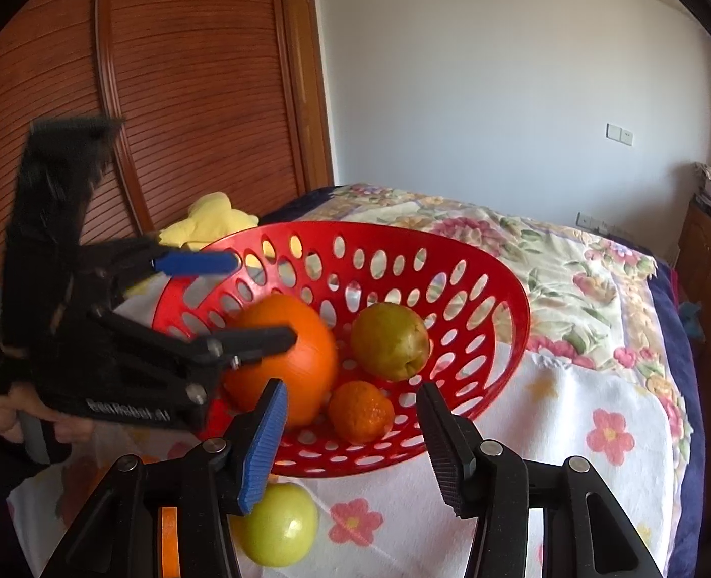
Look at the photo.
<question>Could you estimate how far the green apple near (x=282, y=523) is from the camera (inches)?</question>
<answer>It's about 4.8 in away.</answer>
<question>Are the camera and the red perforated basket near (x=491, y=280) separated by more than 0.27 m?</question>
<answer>No</answer>
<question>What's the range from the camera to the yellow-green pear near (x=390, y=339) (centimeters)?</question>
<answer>About 21.3 cm from the camera.</answer>
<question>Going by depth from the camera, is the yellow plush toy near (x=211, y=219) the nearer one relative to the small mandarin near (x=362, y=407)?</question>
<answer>No</answer>
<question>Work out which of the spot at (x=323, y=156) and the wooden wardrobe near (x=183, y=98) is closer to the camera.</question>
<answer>The wooden wardrobe near (x=183, y=98) is closer to the camera.</answer>
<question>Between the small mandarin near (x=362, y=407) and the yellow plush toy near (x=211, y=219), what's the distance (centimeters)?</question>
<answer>Around 63.1 cm, point to point.</answer>
